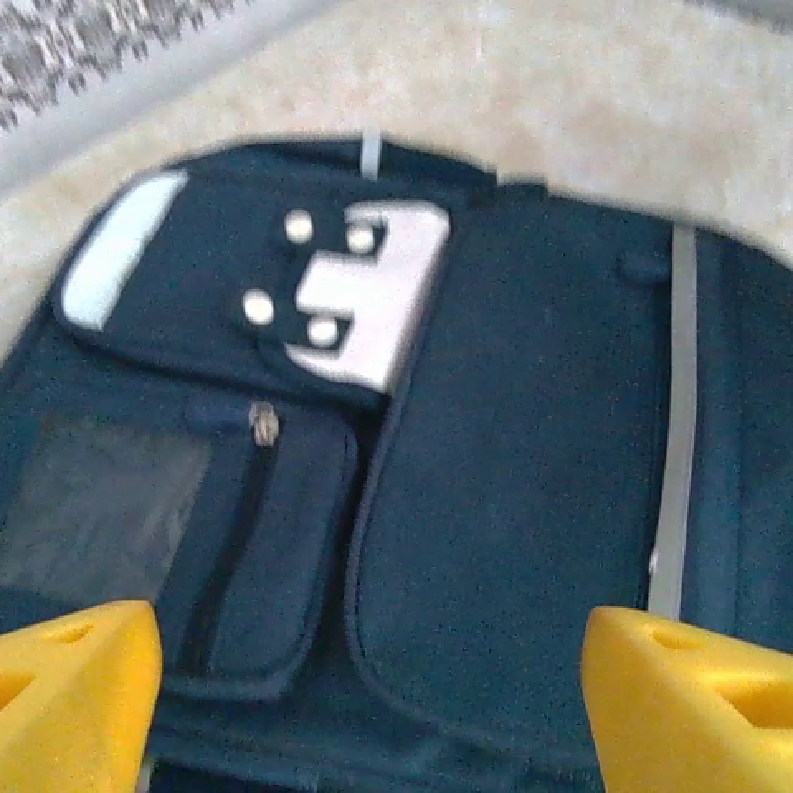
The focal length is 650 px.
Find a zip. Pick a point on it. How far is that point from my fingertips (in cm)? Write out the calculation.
Where the fingertips would meet: pixel (371, 639), depth ≈ 9.4 cm
Zip: pixel (265, 422), depth ≈ 28.1 cm
Ahead = object depth − fingertip depth = 28.1 − 9.4 = 18.7 cm
Right of the fingertips ≈ -4.4 cm
Down from the fingertips ≈ -2.6 cm
Total distance = √(ahead² + right² + down²) = √(18.7² + (-4.4)² + (-2.6)²) = 19.4 cm
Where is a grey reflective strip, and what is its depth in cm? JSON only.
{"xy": [668, 554], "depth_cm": 21.0}
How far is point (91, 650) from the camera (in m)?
0.075
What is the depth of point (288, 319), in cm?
30.9
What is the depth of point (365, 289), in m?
0.315
